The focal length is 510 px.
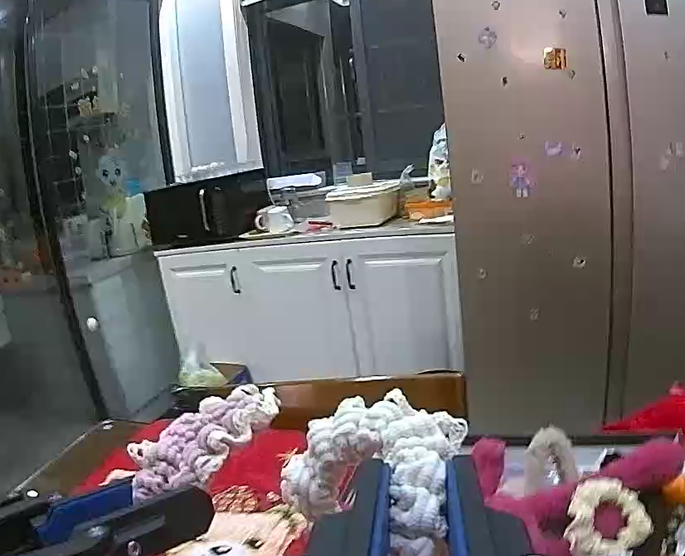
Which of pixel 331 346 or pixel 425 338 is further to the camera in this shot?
pixel 331 346

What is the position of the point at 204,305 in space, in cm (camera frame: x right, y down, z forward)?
(-59.4, 10.7, 213.5)

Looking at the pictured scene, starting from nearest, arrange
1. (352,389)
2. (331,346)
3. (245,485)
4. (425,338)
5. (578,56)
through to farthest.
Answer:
(245,485) < (352,389) < (578,56) < (425,338) < (331,346)

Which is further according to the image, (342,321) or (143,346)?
(143,346)

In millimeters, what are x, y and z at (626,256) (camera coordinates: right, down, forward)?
(673, -66, 1087)

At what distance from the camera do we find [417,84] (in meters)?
2.022

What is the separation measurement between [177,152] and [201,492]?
7.988 ft

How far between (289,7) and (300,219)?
1063 mm

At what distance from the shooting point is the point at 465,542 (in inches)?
3.18

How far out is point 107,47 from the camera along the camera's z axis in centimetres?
199.2

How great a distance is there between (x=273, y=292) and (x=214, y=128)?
921 millimetres

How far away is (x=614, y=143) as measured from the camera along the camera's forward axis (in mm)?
1032

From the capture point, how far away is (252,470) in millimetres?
537

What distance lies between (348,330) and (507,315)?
778 millimetres

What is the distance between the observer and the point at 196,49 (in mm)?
2258

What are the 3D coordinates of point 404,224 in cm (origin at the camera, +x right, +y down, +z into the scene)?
(21.9, -19.5, 182.5)

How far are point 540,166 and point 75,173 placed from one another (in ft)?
5.719

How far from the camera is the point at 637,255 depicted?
3.509 feet

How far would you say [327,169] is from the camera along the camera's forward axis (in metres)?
2.291

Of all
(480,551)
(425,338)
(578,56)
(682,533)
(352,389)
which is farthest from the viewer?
(425,338)

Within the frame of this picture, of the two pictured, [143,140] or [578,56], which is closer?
[578,56]

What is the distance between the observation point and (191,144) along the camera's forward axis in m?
2.398

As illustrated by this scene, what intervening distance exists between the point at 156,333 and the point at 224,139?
3.219 ft
